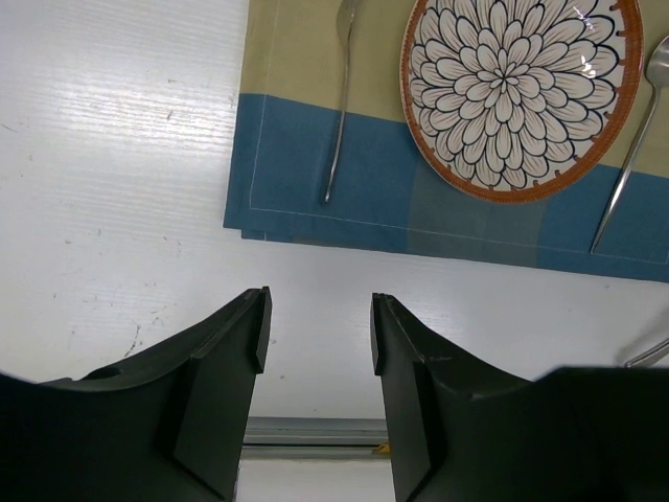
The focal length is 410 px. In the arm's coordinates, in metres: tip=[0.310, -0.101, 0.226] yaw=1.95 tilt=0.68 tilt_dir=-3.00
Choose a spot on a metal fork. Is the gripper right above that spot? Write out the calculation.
Metal fork: at (347, 16)
Where the gripper would land: (283, 218)
Offset right in the image: about 0.054 m
Offset up in the image: about 0.159 m
Image right, in the arm's axes = (cos(yaw), sin(yaw)) = (cos(1.95), sin(1.95)) = (-0.370, 0.929)
Image up, in the arm's axes = (-sin(yaw), cos(yaw)) = (-0.929, -0.370)
Move = offset right * image right + offset up * image up = 0.054 * (-0.370, 0.929) + 0.159 * (-0.929, -0.370) = (-0.168, -0.009) m
Target = tip + move = (0.310, -0.101) + (-0.168, -0.009) = (0.142, -0.110) m
Length of the move = sqrt((-0.168)^2 + (-0.009)^2) = 0.168 m
Lined up (within 0.02 m)? 0.168 >= 0.02, so no
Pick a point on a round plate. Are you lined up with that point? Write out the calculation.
Round plate: at (518, 88)
Where the gripper would land: (283, 218)
Offset right in the image: about 0.203 m
Offset up in the image: about 0.111 m
Image right, in the arm's axes = (cos(yaw), sin(yaw)) = (cos(1.95), sin(1.95)) = (-0.370, 0.929)
Image up, in the arm's axes = (-sin(yaw), cos(yaw)) = (-0.929, -0.370)
Move = offset right * image right + offset up * image up = 0.203 * (-0.370, 0.929) + 0.111 * (-0.929, -0.370) = (-0.178, 0.148) m
Target = tip + move = (0.310, -0.101) + (-0.178, 0.148) = (0.132, 0.047) m
Length of the move = sqrt((-0.178)^2 + 0.148^2) = 0.231 m
Lined up (within 0.02 m)? 0.231 >= 0.02, so no
